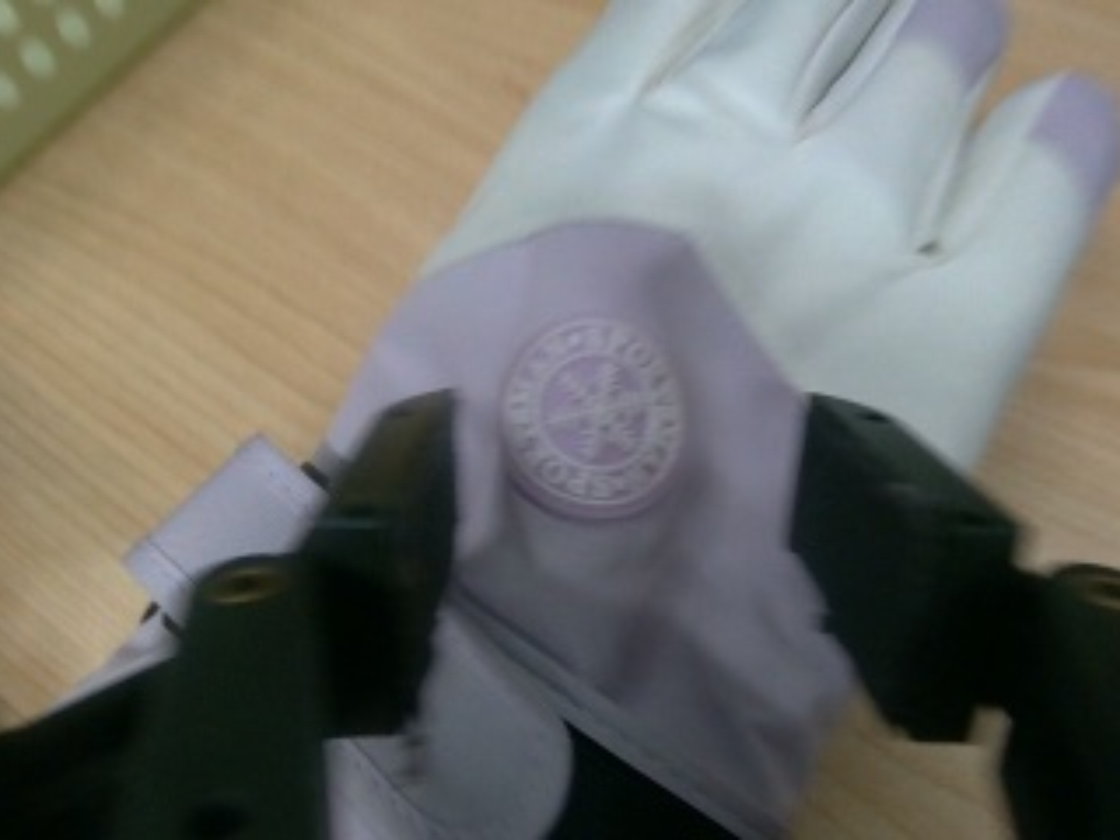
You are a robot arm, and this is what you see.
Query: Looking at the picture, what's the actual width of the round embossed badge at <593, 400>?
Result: 2.5 cm
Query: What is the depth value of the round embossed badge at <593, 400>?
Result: Close to 10.8 cm.
